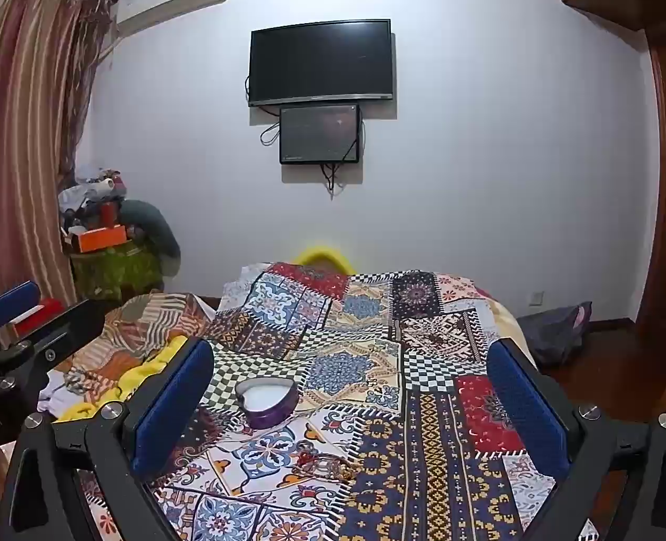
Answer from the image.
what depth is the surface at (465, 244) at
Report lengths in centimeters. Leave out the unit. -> 158
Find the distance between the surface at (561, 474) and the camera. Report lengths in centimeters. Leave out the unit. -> 6
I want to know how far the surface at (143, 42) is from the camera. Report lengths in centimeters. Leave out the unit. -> 148
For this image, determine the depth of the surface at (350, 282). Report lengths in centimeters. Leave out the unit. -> 106
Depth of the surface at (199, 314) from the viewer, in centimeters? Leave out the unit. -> 116
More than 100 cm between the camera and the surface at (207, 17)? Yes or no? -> yes
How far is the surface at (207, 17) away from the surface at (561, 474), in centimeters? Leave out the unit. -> 220
